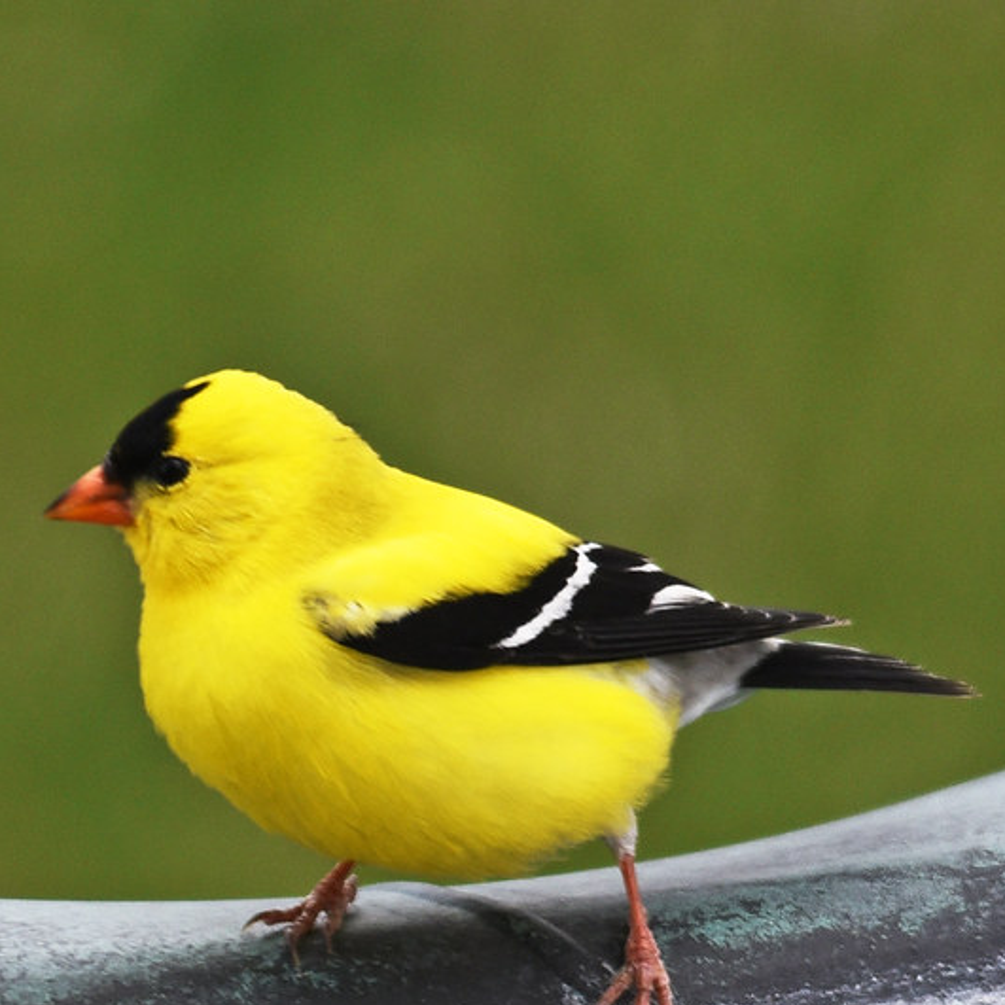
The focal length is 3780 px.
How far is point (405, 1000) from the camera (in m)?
0.443
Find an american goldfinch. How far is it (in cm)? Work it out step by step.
Pixel: (417, 657)
Edges: (61, 502), (968, 689)
Span in the image = sqrt((968 - 61)^2 + (689 - 502)^2) = 926 px
Actual span: about 11.4 cm
Depth = focal length * actual span / span in the image = 3780 * 11.4 / 926 = 46.5 cm
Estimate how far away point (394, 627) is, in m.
0.455
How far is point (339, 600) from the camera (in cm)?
45.9
